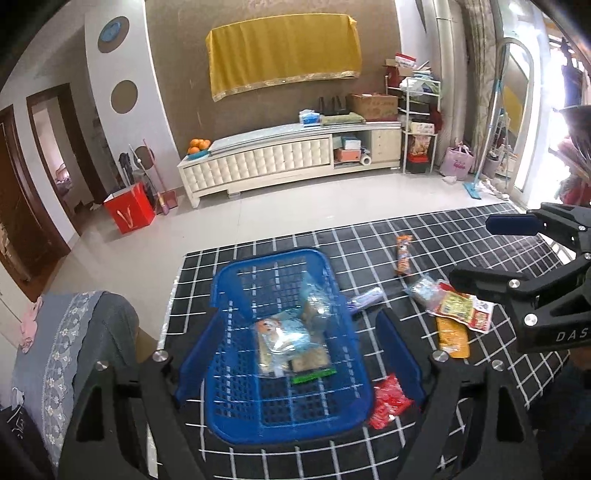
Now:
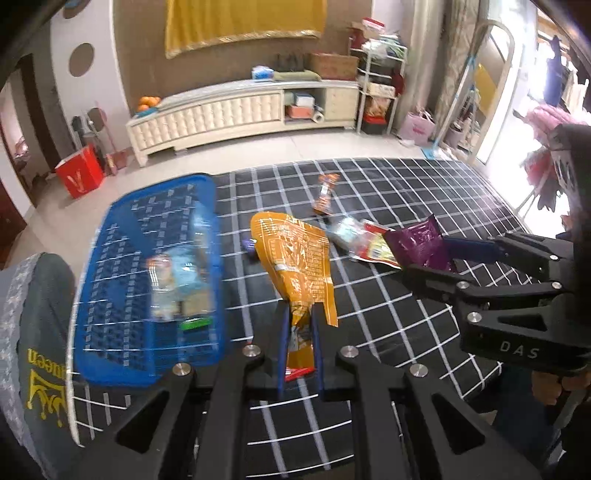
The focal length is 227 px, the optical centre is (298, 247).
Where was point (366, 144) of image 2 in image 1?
[413, 185]
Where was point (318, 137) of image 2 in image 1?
[366, 179]
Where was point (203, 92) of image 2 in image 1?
[254, 136]
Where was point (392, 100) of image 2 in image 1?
[432, 137]
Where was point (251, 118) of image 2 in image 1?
[303, 162]
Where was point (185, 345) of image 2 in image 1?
[295, 396]
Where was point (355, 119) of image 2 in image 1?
[400, 159]
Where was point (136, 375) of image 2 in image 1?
[251, 426]
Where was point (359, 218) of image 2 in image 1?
[434, 277]
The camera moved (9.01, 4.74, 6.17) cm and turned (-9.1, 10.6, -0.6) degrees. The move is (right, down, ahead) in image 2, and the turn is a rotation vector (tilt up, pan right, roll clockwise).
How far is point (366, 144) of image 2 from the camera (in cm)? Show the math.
Same point in image 1: (413, 185)
Lens distortion: too large to triangulate
Depth by eye ≈ 152.0 cm
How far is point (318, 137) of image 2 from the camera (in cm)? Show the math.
Same point in image 1: (366, 179)
Lens distortion: too large to triangulate
Depth by eye ≈ 154.8 cm
